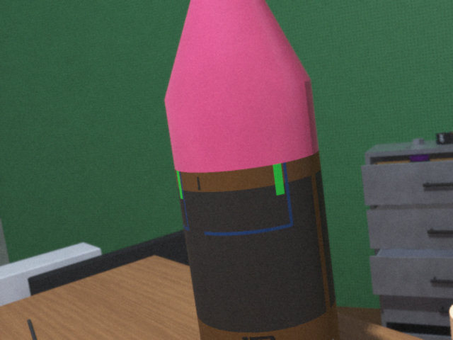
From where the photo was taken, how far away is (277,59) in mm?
266

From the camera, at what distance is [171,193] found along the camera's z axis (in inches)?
119.26

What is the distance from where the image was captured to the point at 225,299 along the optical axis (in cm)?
27.7

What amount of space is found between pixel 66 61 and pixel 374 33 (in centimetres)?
170.6

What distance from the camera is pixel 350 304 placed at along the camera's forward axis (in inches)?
106.00

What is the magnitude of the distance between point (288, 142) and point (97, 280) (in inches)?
16.26

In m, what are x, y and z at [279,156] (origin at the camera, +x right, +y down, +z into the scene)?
(0.025, -0.006, 0.264)

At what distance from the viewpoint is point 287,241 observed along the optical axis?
0.270 m

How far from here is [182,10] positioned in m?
2.791

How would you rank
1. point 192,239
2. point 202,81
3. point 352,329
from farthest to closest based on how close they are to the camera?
point 352,329 → point 192,239 → point 202,81

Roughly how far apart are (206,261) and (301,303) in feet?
0.165

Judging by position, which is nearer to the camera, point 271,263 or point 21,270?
point 271,263

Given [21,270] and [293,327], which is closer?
[293,327]

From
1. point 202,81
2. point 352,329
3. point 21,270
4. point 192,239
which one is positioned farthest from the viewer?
point 21,270

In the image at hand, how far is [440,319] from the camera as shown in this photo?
78.82 inches

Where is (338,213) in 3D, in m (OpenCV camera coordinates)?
(0.520, 0.202, 2.630)

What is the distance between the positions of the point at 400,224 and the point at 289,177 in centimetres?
173.4

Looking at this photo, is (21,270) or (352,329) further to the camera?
(21,270)

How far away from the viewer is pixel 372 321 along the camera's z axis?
2511mm

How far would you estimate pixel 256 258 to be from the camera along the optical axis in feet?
0.881

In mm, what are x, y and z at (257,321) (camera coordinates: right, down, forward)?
(15, 73, 274)

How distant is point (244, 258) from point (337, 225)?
8.001 feet

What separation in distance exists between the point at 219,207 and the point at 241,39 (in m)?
0.079
